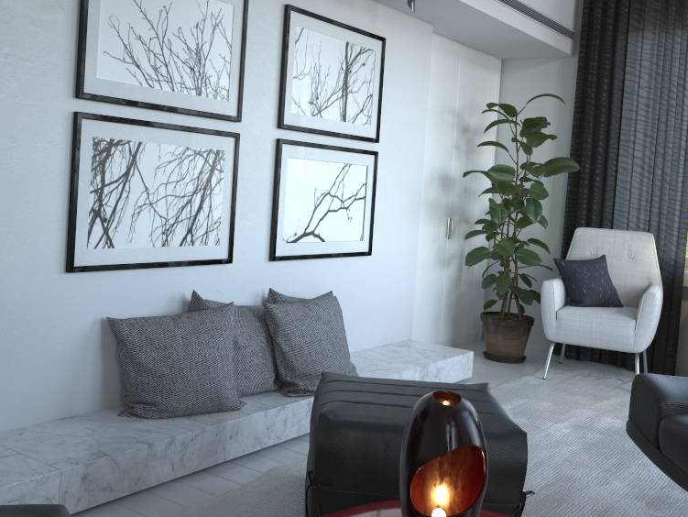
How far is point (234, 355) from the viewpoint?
3056 millimetres

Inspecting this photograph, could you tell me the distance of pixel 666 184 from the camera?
4.81 m

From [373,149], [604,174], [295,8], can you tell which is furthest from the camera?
[604,174]

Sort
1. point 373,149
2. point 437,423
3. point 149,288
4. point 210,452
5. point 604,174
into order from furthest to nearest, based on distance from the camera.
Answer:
point 604,174 > point 373,149 > point 149,288 > point 210,452 > point 437,423

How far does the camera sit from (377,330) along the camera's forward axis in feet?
14.0

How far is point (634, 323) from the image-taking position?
430 cm

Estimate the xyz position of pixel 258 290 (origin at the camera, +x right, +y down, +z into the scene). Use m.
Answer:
(-0.36, 0.13, 3.43)

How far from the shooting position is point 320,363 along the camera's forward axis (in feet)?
10.6

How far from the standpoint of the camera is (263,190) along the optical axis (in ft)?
11.1

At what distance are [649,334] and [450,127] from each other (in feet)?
5.34

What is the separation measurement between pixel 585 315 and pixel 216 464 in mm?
2411

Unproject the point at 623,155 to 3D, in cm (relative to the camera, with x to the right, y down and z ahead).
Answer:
(166, -62, 492)

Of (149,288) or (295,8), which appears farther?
(295,8)

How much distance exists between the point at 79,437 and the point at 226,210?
1080 millimetres

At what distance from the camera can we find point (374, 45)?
3.93 meters

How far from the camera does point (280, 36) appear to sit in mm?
3370

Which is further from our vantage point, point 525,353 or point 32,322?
point 525,353

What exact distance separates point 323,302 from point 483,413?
1276 mm

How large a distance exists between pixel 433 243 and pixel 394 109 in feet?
3.38

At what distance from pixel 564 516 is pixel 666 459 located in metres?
0.35

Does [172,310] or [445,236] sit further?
[445,236]

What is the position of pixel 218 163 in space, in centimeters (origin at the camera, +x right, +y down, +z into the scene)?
(-49, -37, 312)

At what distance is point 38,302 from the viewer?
2527mm
